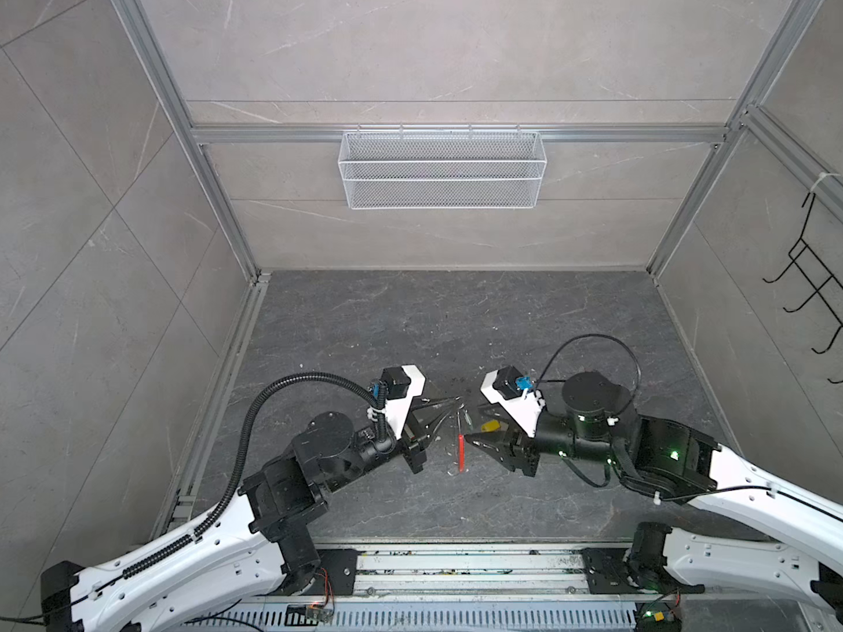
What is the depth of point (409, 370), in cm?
53.2
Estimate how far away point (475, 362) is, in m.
1.034
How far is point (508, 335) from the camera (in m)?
1.089
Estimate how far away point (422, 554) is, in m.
0.779
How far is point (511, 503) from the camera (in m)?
0.829
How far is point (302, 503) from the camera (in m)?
0.497
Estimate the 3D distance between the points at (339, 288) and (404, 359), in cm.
30.4
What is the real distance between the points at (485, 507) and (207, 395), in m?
0.710
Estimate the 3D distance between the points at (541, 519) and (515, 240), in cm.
70.5
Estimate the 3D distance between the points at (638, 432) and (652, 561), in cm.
27.7
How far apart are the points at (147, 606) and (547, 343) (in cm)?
88.8
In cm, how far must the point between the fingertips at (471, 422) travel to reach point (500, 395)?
11.5
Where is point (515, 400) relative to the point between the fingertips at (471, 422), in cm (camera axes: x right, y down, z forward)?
4.5, -5.6, -10.5
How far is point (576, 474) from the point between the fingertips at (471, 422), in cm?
15.8
